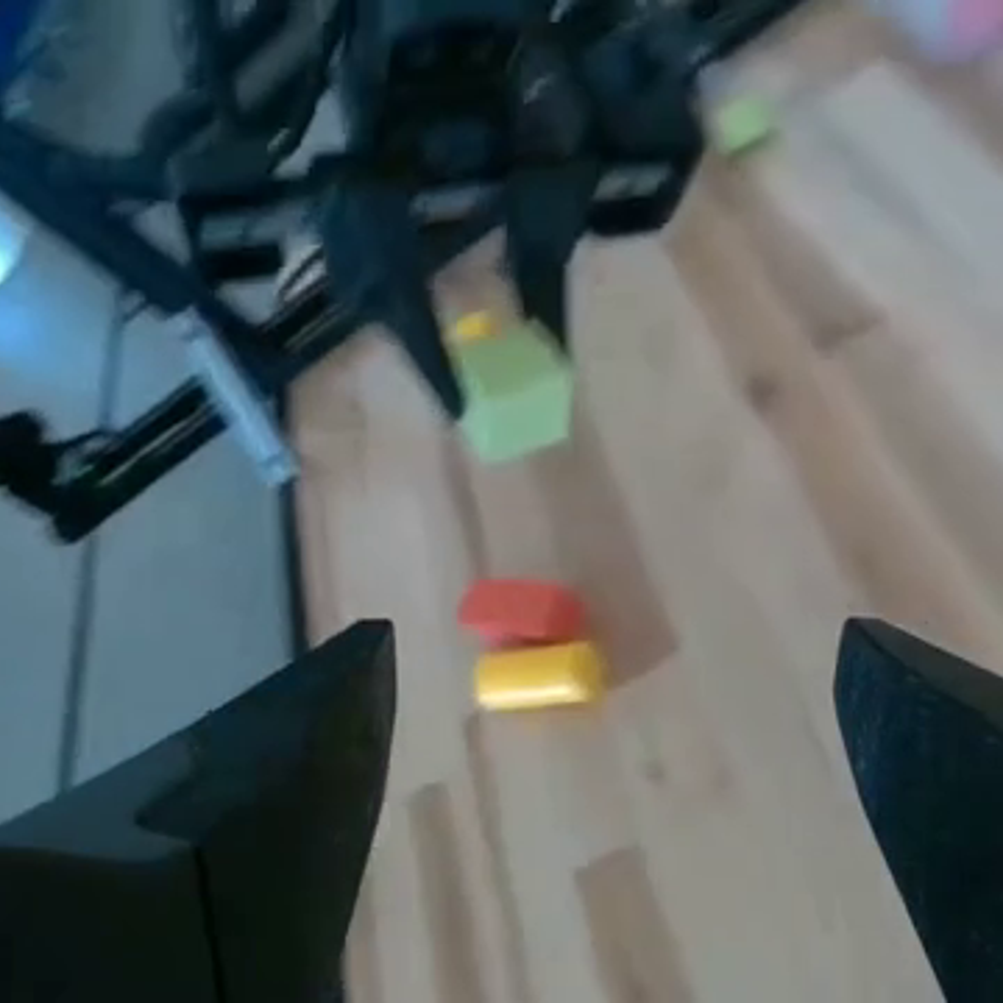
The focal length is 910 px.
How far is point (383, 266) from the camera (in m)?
0.295
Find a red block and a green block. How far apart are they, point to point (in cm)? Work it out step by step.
Red block: at (519, 611), depth ≈ 48.0 cm
Green block: at (514, 371), depth ≈ 28.7 cm
Offset across the image ≈ 9.8 cm
Depth offset = 48.0 - 28.7 = 19.3 cm
Distance = √(offset across the image² + depth offset²) = √(9.8² + 19.3²) = 21.6 cm
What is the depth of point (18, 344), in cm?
362.9
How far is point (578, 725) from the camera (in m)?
0.463
